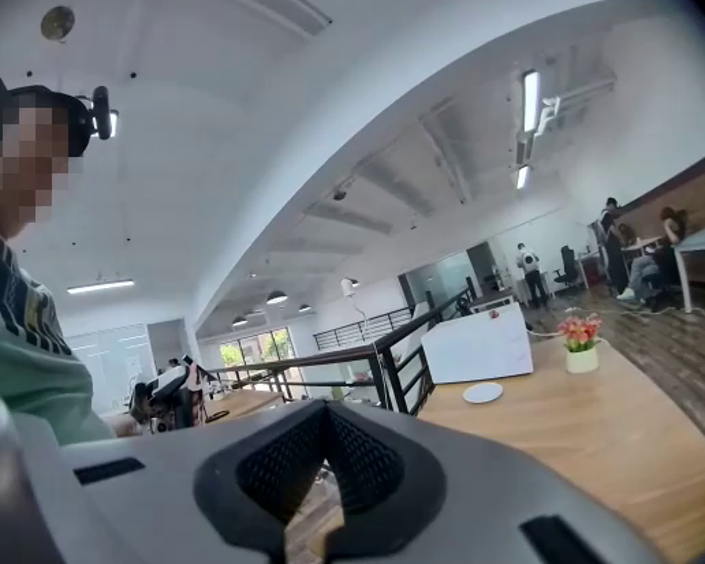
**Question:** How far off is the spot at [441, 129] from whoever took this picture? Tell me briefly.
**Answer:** 9.3 feet from the camera.

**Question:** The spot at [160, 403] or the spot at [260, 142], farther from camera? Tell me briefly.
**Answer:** the spot at [260, 142]

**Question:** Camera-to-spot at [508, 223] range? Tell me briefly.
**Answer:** 17.0 feet from the camera.

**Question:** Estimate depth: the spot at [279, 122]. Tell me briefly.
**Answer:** The spot at [279, 122] sits about 5.1 feet away.

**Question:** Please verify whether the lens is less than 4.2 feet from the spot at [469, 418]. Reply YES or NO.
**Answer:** YES

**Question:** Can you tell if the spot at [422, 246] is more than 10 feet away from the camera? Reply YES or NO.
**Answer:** YES

